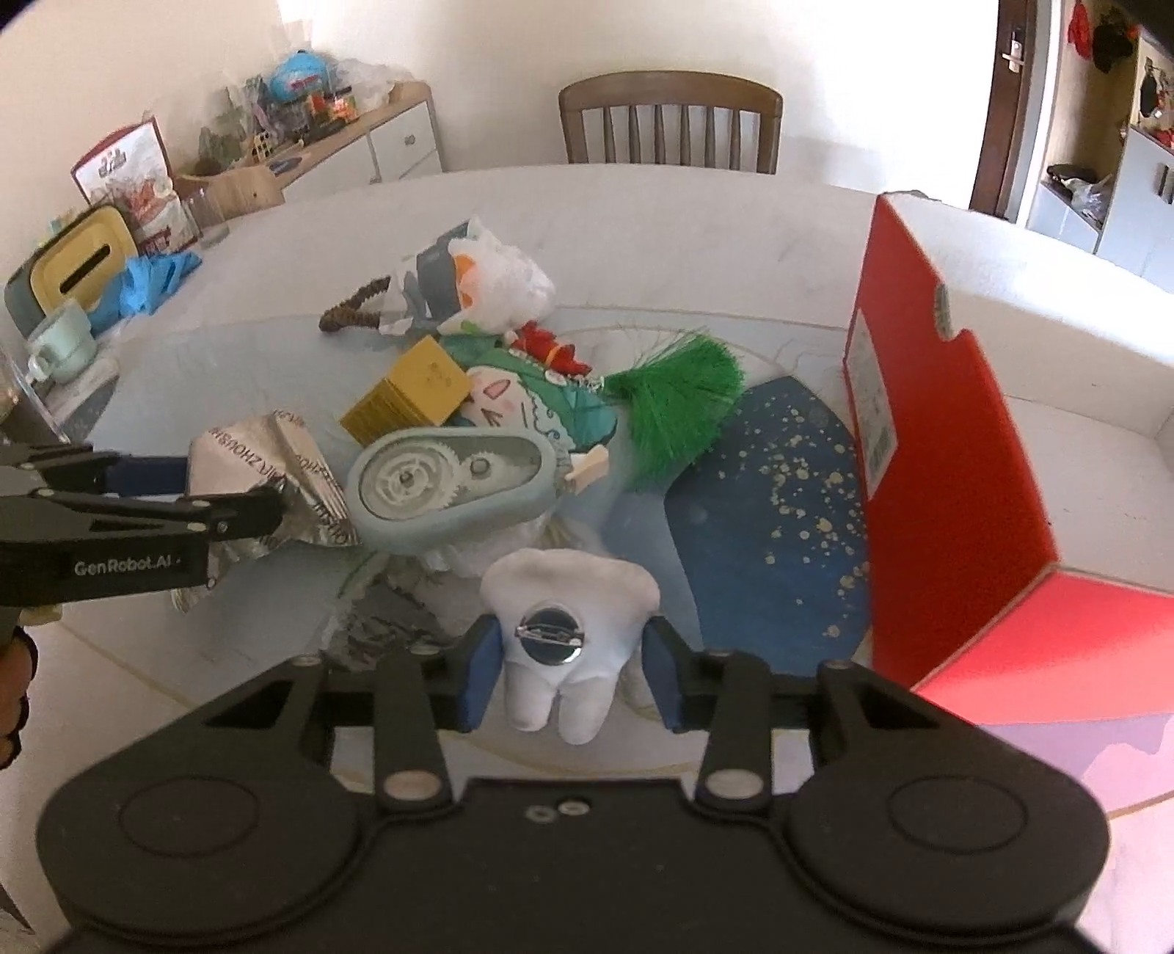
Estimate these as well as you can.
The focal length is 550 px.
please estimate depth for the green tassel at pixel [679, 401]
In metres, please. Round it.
0.25 metres
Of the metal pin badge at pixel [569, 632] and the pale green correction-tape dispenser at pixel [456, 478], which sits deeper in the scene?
the pale green correction-tape dispenser
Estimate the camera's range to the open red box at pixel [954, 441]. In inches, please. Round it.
5 inches
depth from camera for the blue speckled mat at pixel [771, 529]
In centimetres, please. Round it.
23 centimetres
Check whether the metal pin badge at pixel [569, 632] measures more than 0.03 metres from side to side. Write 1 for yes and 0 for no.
0
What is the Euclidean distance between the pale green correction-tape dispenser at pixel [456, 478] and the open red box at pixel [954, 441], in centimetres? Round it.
17 centimetres
